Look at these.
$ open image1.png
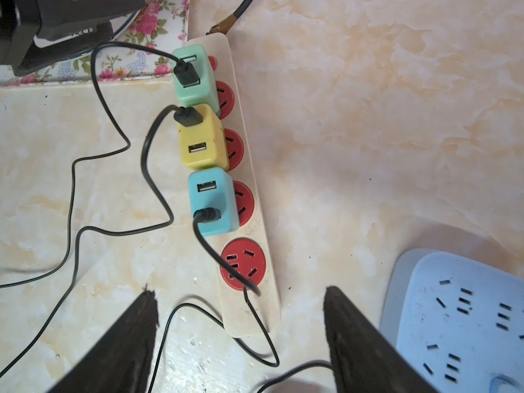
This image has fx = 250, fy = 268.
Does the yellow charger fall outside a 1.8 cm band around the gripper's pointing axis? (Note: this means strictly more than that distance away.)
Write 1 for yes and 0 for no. 1
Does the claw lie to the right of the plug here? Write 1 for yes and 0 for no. 1
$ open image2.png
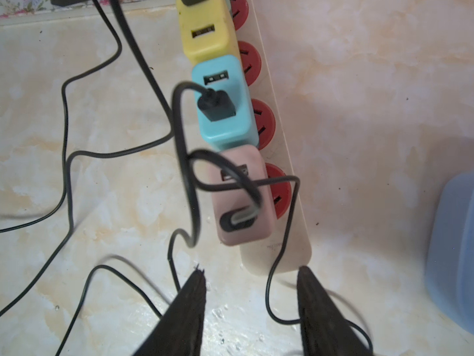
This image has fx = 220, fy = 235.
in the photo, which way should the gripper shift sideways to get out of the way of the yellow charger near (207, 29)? right
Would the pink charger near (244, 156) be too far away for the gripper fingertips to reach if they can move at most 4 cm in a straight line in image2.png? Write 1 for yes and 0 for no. 1
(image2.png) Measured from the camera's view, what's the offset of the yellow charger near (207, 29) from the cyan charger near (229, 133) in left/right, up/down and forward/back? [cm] left by 1.3 cm; up by 5.2 cm; forward by 1.1 cm
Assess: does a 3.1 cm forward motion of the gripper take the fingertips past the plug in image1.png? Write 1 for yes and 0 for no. 0
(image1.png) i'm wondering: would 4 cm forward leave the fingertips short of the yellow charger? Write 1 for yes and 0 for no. 1
